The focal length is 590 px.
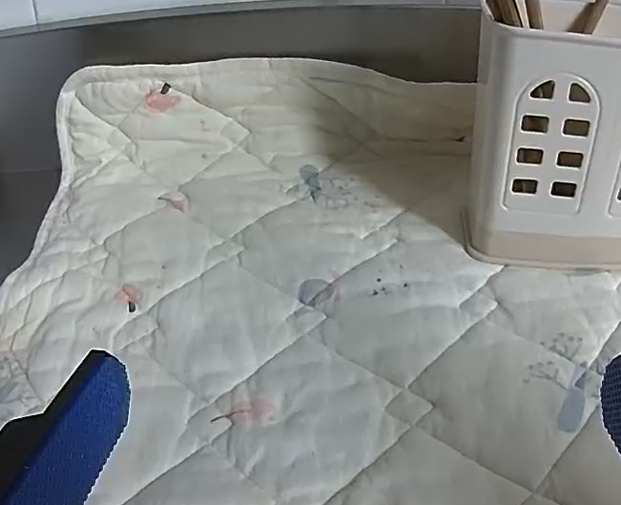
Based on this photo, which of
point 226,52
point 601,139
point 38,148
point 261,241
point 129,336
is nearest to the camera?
point 601,139

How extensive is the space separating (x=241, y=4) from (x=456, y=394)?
0.31 m

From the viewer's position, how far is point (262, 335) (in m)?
0.30

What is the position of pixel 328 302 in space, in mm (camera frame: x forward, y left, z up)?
(319, -10, -27)

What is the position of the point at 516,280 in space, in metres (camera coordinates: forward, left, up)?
(0.320, -0.116, -0.017)

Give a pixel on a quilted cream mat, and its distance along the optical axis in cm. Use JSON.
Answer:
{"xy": [360, 336], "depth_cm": 29.8}

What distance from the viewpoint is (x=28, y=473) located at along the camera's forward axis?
76mm

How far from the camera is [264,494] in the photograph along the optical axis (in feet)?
0.76

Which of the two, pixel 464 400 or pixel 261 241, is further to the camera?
pixel 261 241

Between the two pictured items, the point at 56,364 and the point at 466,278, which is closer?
the point at 56,364

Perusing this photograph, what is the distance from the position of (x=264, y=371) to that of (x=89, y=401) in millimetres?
188

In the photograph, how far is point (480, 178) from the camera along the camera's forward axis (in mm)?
316

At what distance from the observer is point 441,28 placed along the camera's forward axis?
0.39 m

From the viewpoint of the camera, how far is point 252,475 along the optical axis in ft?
0.78

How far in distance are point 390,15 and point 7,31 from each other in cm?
31.7

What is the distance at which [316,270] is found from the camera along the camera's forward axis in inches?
13.36

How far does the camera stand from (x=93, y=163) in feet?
1.44

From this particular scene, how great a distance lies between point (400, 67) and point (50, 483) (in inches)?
15.20
